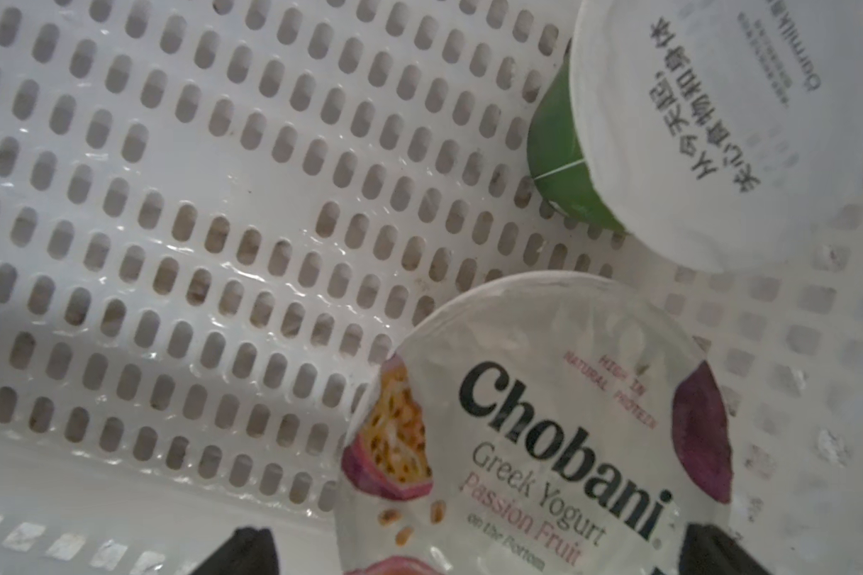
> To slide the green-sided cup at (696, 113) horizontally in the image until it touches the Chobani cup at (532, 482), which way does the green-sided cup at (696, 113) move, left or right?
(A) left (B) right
(A) left
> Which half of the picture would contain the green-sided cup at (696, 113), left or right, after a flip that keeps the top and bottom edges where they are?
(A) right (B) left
(B) left
